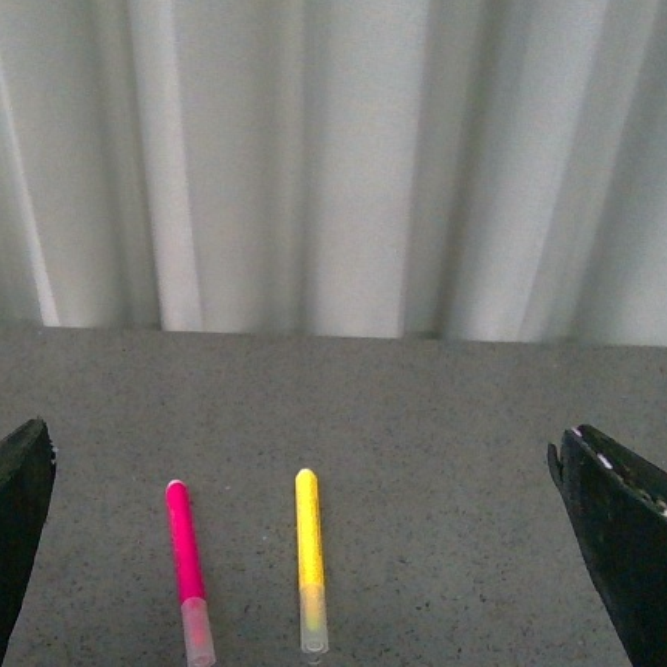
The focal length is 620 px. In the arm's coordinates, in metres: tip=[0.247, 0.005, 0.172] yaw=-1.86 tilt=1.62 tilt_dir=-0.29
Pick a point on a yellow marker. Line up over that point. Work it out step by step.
Yellow marker: pixel (308, 497)
Spot straight below the gripper: below the image
Offset right in the image ≈ 0.028 m
Offset up in the image ≈ 0.248 m
Image right, in the arm's axes = (cos(yaw), sin(yaw)) = (cos(-1.86), sin(-1.86)) = (-0.285, -0.958)
Image up, in the arm's axes = (-sin(yaw), cos(yaw)) = (0.958, -0.285)
Move = offset right * image right + offset up * image up = 0.028 * (-0.285, -0.958) + 0.248 * (0.958, -0.285) = (0.230, -0.098) m
Target = tip + move = (0.247, 0.005) + (0.230, -0.098) = (0.477, -0.093) m
Distance to move = sqrt(0.230^2 + (-0.098)^2) = 0.250 m
Already lined up (within 0.02 m)? 0.250 >= 0.02, so no
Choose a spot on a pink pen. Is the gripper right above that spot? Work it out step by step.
Pink pen: pixel (198, 636)
Spot straight below the gripper: below the image
Offset right in the image ≈ -0.043 m
Offset up in the image ≈ 0.149 m
Image right, in the arm's axes = (cos(yaw), sin(yaw)) = (cos(-1.86), sin(-1.86)) = (-0.285, -0.958)
Image up, in the arm's axes = (-sin(yaw), cos(yaw)) = (0.958, -0.285)
Move = offset right * image right + offset up * image up = -0.043 * (-0.285, -0.958) + 0.149 * (0.958, -0.285) = (0.155, -0.001) m
Target = tip + move = (0.247, 0.005) + (0.155, -0.001) = (0.402, 0.004) m
Distance to move = sqrt(0.155^2 + (-0.001)^2) = 0.155 m
Lined up (within 0.02 m)? 0.155 >= 0.02, so no
